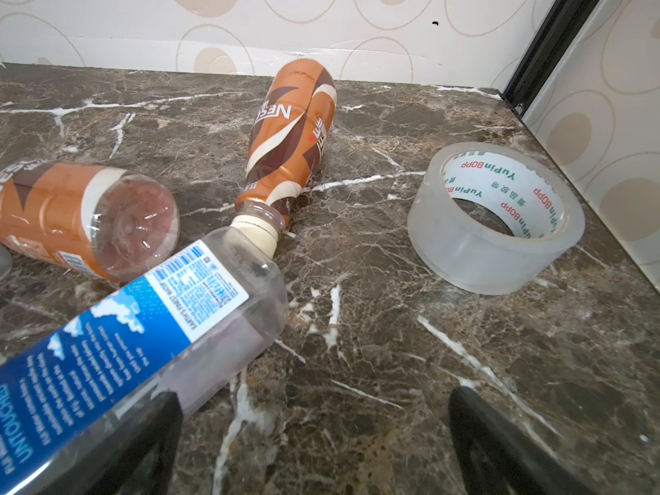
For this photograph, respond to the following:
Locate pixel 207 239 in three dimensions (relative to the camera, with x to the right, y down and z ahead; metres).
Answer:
(-0.061, -0.004, 0.133)

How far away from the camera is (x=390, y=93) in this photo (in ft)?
1.13

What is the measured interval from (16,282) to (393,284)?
0.24 m

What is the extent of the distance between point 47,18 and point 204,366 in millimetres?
473

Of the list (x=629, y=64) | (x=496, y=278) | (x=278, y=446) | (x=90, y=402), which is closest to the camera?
(x=90, y=402)

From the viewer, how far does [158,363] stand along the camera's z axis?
9.9cm

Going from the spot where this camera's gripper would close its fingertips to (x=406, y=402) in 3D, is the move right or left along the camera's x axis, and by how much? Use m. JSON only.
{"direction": "right", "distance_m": 0.047}

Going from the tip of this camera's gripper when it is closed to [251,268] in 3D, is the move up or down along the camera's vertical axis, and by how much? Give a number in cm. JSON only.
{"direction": "up", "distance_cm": 4.0}

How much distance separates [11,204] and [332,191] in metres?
0.20

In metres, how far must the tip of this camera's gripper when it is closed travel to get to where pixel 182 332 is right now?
0.06

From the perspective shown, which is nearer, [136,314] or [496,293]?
[136,314]

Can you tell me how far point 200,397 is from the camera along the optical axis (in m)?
0.12

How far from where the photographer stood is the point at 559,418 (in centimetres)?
15.5

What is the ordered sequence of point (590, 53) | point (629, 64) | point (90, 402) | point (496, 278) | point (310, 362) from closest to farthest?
point (90, 402), point (310, 362), point (496, 278), point (629, 64), point (590, 53)

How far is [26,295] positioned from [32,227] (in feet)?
0.21

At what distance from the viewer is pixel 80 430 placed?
0.09m

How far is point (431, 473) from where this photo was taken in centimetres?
13.5

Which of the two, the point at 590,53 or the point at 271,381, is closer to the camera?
the point at 271,381

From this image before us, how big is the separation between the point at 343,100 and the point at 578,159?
28.7 cm

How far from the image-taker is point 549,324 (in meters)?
0.19

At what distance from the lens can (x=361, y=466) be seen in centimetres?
13.3

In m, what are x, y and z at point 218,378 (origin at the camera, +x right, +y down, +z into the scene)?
(-0.051, 0.055, 0.123)

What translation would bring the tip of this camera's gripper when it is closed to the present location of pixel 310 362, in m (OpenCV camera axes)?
(-0.005, 0.011, 0.062)

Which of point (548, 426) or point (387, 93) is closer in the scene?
point (548, 426)

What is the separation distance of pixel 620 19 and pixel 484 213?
10.60 inches

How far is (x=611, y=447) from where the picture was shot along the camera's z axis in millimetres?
150

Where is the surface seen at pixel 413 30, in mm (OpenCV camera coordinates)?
(106, -260, 357)
